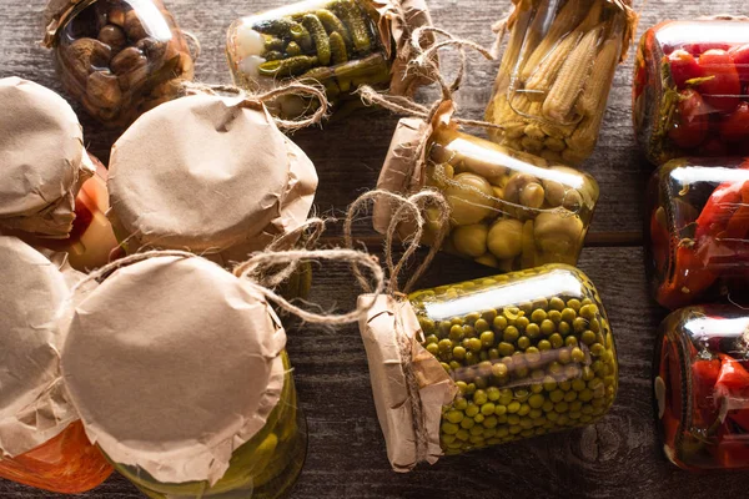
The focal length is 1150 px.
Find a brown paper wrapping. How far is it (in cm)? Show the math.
Location: (175, 366)
Edge pixels: (172, 480), (175, 258)
Apparent size = sqrt((175 - 172)^2 + (480 - 258)^2) = 222 px
Actual size: about 9.1 cm
Distance = focal length * actual size / apparent size = 1150 * 9.1 / 222 = 47.1 cm
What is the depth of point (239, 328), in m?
0.469
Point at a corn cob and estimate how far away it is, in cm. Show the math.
Location: (572, 79)
Edge pixels: (552, 119), (599, 26)
Apparent size = sqrt((599 - 552)^2 + (119 - 26)^2) = 104 px
Actual size: about 5.5 cm
Distance = focal length * actual size / apparent size = 1150 * 5.5 / 104 = 60.8 cm
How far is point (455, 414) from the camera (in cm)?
55.9
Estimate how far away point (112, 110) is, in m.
0.611
